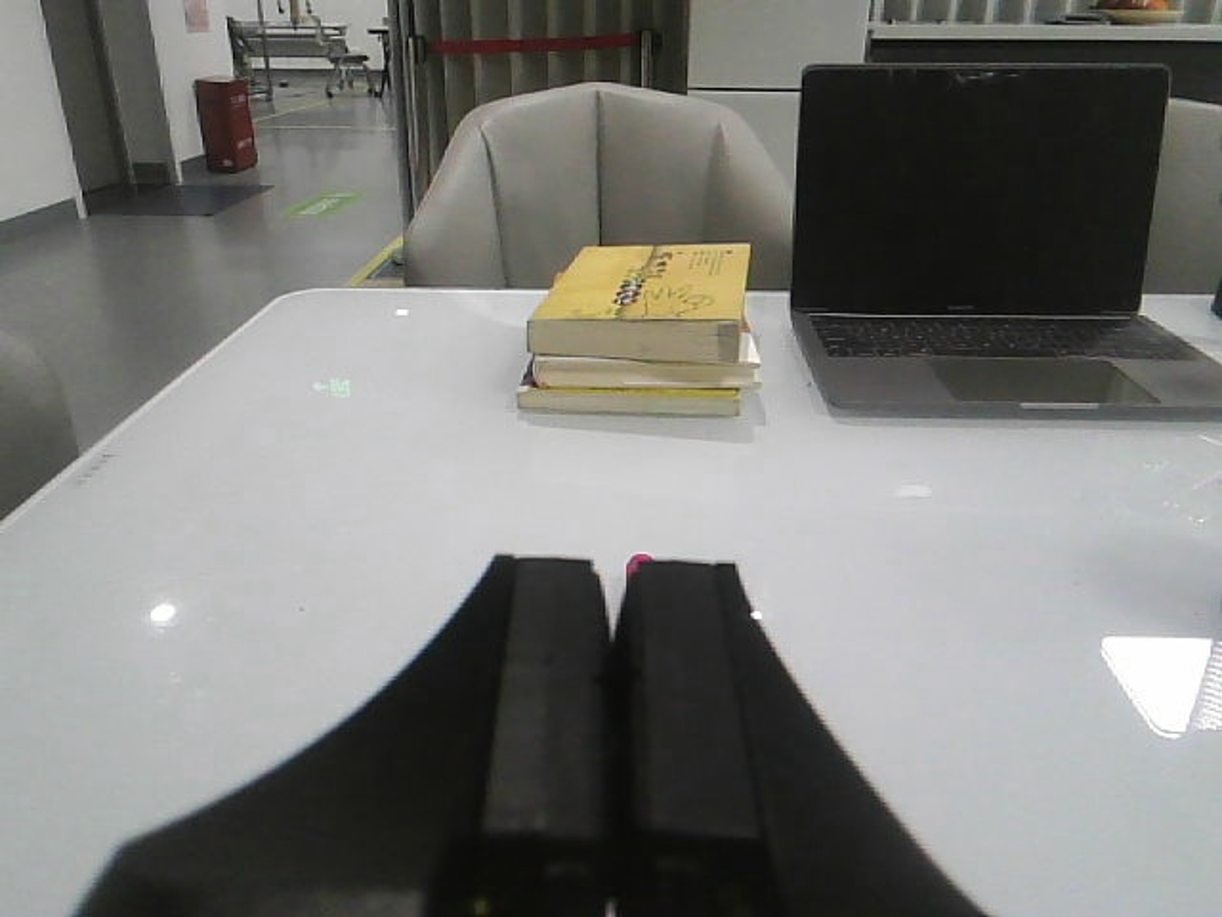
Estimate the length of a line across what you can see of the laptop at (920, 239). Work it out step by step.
Actual size ≈ 29.5 cm
Edge pixels: (795, 238), (1147, 241)
Apparent size = √((1147 − 795)² + (241 − 238)²) = 352 px
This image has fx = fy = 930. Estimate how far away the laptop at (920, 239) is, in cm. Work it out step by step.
Depth = focal length × actual size ÷ apparent size = 930 × 29.5 ÷ 352 = 77.9 cm
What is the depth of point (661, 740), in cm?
8.1
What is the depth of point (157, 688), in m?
0.385
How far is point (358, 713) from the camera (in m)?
0.081
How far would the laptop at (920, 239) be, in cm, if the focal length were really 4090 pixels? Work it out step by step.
Depth = focal length × actual size ÷ apparent size = 4090 × 29.5 ÷ 352 = 342.8 cm
